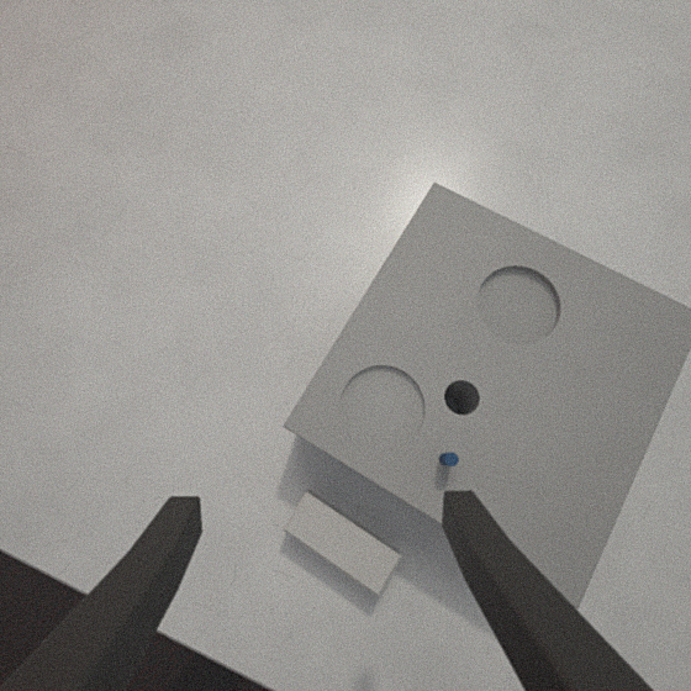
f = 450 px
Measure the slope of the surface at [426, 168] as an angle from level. 0 deg.
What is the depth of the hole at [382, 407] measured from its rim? 0.3 cm.
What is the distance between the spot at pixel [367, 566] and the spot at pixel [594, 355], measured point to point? 15.7 cm.
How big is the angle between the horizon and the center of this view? 76 deg.
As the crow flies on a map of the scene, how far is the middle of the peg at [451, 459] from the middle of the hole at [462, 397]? 3.1 cm.
